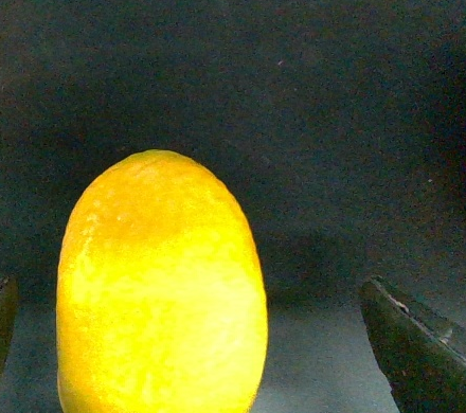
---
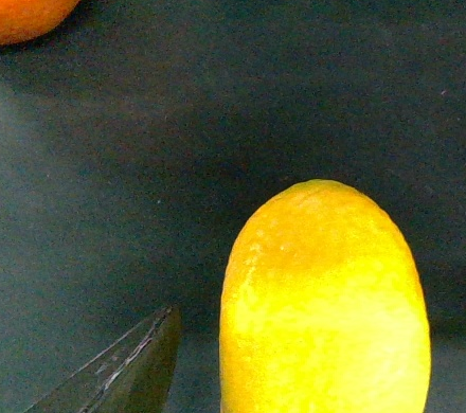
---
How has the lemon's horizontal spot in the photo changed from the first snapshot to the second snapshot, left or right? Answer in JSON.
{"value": "right"}
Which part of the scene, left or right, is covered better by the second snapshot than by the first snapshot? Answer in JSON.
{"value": "left"}
